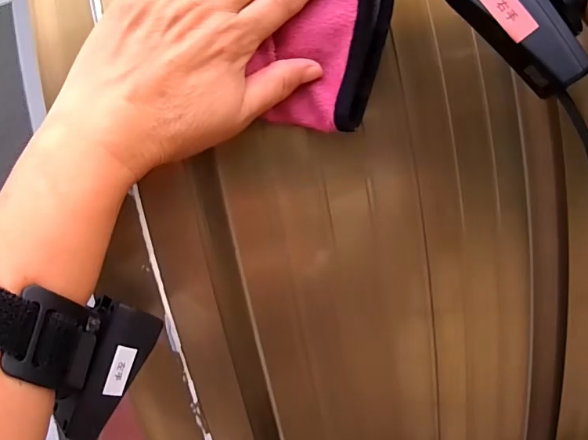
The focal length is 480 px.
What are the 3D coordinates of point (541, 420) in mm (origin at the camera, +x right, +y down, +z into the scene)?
(207, 167, 339)

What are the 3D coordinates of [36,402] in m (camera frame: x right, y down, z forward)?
(-0.094, 0.068, 0.150)

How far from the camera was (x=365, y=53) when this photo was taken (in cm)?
24.7

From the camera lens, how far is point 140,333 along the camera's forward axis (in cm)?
20.9

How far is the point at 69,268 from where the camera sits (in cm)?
16.6

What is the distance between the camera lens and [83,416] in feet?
0.61

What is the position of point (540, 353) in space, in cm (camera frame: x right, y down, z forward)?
(19.1, 10.3, 32.8)

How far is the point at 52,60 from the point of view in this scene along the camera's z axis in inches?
8.44

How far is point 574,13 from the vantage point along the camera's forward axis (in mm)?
156

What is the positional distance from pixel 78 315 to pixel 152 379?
0.354 feet

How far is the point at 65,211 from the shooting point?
0.17m

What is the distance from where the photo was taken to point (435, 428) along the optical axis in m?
0.60

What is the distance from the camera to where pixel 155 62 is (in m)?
0.20
